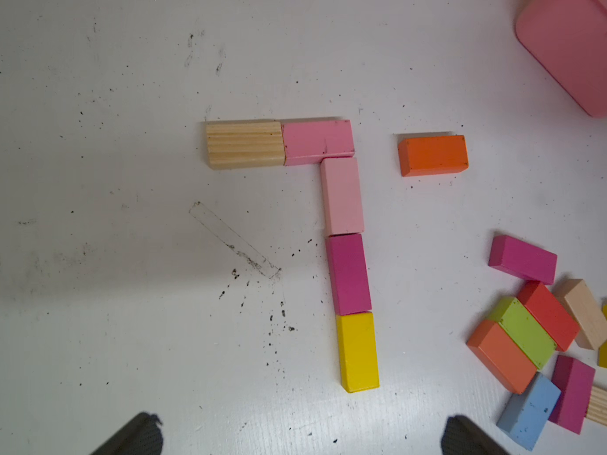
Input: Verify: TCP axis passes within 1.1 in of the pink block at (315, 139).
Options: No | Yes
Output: No
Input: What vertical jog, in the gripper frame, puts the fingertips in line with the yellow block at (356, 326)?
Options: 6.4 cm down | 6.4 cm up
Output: 6.4 cm down
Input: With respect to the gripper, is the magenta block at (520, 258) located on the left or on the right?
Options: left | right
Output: right
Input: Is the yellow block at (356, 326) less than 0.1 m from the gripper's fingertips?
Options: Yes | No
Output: No
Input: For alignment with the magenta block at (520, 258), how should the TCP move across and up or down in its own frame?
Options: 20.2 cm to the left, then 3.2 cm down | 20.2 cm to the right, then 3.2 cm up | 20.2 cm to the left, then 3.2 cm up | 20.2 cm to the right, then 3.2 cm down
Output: 20.2 cm to the right, then 3.2 cm down
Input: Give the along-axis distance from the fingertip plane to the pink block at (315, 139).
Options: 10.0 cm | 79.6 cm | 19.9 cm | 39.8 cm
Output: 19.9 cm
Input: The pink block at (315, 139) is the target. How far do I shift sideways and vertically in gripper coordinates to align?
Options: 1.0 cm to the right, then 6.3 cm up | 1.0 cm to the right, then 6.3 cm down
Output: 1.0 cm to the right, then 6.3 cm up
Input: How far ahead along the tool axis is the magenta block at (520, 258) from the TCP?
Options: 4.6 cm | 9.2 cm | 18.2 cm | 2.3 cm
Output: 18.2 cm
